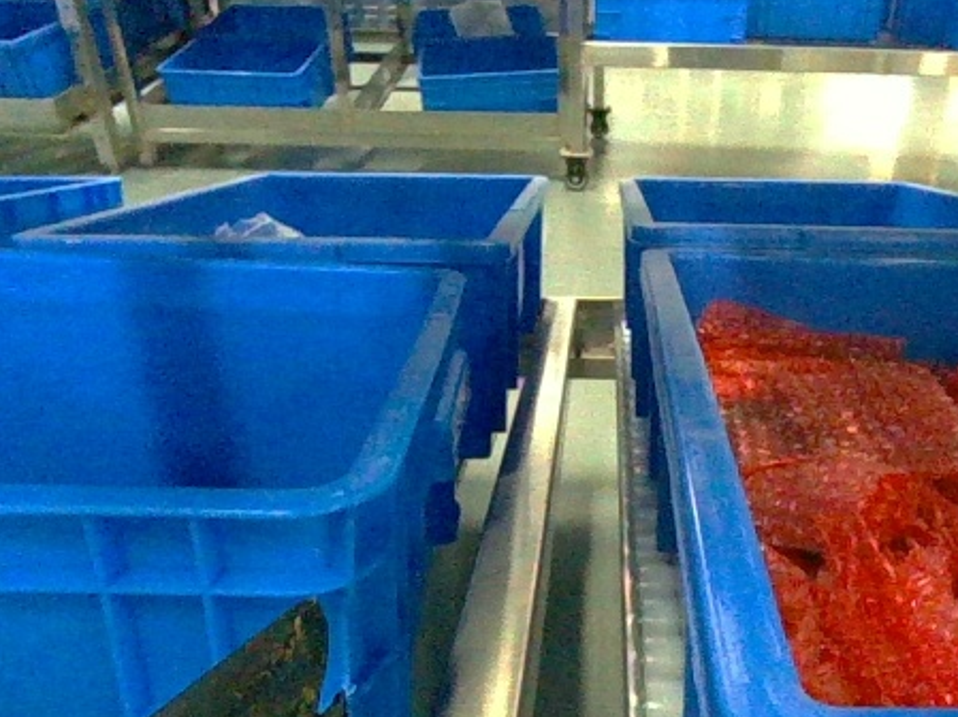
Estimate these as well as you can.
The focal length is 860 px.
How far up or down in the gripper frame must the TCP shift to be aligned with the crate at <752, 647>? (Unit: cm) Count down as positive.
+5.8
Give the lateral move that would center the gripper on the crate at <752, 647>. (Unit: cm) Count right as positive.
+2.4
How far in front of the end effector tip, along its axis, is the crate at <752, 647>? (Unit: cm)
5.8
